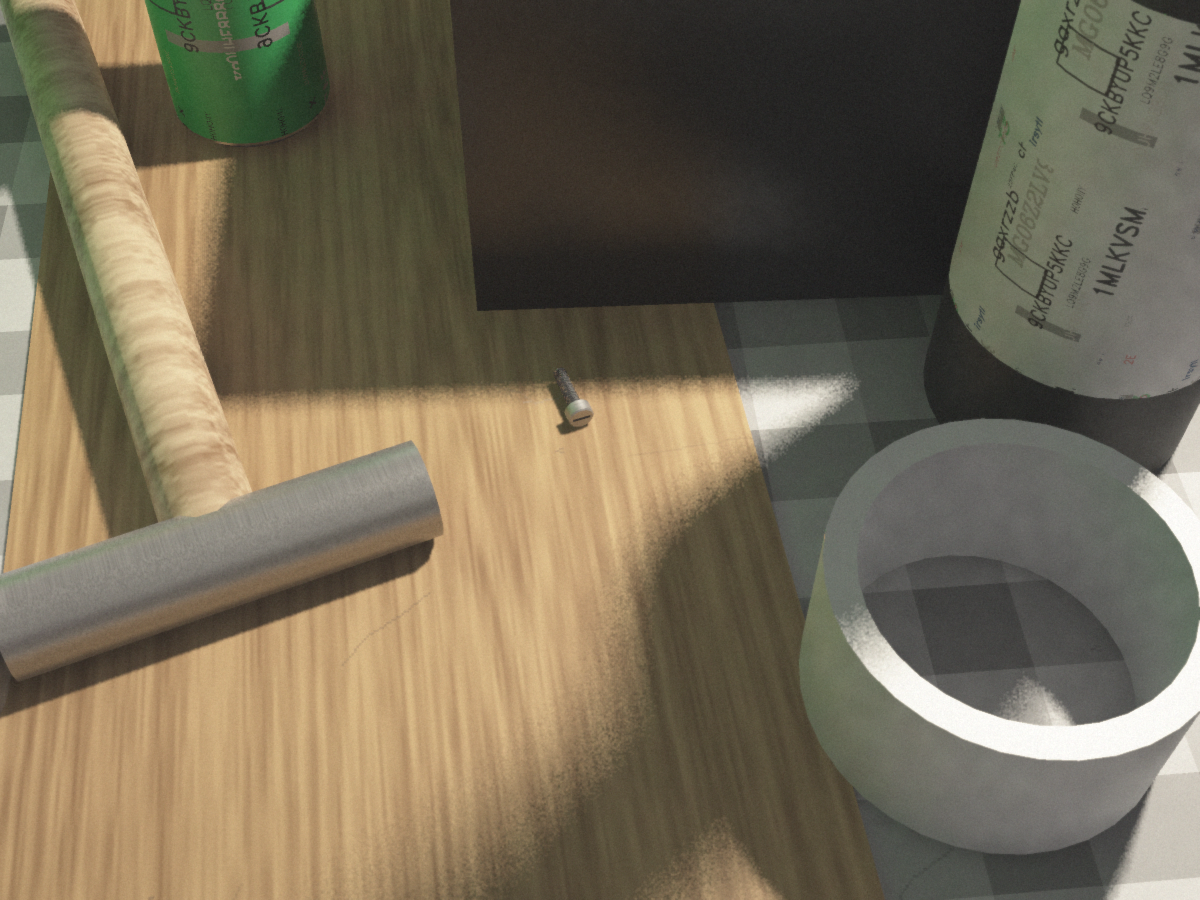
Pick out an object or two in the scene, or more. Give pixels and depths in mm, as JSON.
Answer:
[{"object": "bolt", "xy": [575, 406], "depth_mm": 409}]

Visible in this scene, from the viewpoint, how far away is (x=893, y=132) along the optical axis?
396 mm

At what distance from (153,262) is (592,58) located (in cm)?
14.5

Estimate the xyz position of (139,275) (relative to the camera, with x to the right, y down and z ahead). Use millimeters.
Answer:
(-132, -50, 415)

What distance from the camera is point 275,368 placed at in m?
0.427

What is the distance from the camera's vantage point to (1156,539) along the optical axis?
0.341 metres

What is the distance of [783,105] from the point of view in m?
0.387

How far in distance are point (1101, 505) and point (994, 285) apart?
6.1 centimetres

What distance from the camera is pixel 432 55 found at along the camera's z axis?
20.53 inches

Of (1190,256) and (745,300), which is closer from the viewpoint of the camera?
(1190,256)

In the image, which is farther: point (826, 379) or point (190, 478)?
point (826, 379)

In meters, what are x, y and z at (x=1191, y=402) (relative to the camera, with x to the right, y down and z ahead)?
(0.157, -0.013, 0.385)

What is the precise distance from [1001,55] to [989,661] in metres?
0.157

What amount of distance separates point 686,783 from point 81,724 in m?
0.148

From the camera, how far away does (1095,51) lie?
305 mm

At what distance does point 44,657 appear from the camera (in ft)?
1.145

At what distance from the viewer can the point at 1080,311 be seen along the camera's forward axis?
35.2cm

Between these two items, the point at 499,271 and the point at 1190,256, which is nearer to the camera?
the point at 1190,256
